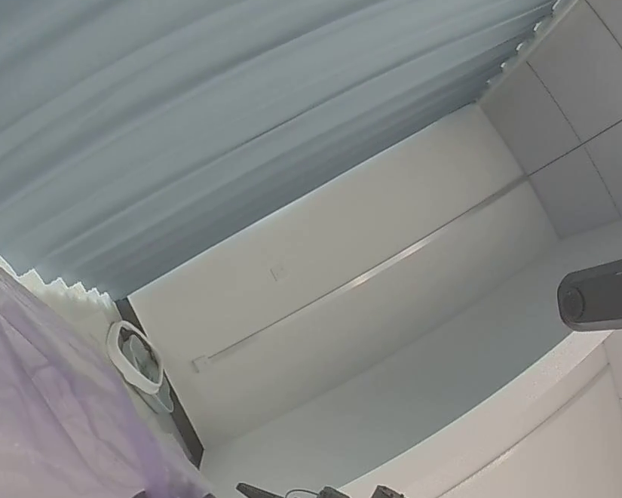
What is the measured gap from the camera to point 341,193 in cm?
235.7

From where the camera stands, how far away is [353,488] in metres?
1.113

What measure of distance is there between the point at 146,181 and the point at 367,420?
1243 millimetres

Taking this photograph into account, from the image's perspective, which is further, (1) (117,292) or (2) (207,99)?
(1) (117,292)

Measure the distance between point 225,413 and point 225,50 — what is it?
1.867m

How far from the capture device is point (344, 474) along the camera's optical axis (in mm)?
1170

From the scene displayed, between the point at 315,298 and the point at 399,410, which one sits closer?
the point at 399,410

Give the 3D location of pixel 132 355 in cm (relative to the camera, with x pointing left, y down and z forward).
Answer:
(83.8, 51.4, 169.2)

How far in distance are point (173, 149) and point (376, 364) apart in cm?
172.2

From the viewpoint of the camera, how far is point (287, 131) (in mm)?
1379

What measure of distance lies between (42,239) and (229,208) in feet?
2.880

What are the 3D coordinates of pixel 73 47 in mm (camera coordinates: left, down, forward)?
(386, -376, 565)

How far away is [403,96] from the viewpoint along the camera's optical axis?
5.841 ft

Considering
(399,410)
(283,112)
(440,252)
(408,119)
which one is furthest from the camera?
(440,252)

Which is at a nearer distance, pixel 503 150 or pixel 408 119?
pixel 408 119

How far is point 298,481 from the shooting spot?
125.6 centimetres

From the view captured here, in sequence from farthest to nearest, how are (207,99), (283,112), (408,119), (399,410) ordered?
(408,119) → (399,410) → (283,112) → (207,99)

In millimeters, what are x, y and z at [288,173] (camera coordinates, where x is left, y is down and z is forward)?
(93, -337, 1794)

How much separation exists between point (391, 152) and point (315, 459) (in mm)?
1781

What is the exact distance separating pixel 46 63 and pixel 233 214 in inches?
51.71

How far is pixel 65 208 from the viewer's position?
36.87 inches

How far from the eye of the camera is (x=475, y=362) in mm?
1605

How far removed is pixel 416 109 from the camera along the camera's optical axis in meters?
2.053
